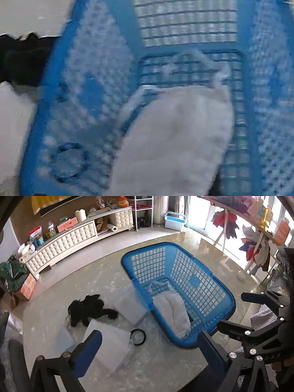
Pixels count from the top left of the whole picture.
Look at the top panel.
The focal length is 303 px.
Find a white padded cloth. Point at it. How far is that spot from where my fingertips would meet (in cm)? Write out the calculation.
Where the fingertips would meet: pixel (187, 191), depth ≈ 12.9 cm
White padded cloth: pixel (178, 152), depth ≈ 29.1 cm
Forward = object depth - fingertip depth = 29.1 - 12.9 = 16.2 cm
Right of the fingertips ≈ -0.7 cm
Down from the fingertips ≈ 0.7 cm
Distance = √(forward² + right² + down²) = √(16.2² + (-0.7)² + 0.7²) = 16.2 cm
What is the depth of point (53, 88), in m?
0.22
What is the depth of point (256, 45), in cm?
32.5
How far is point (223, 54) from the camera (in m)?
0.38
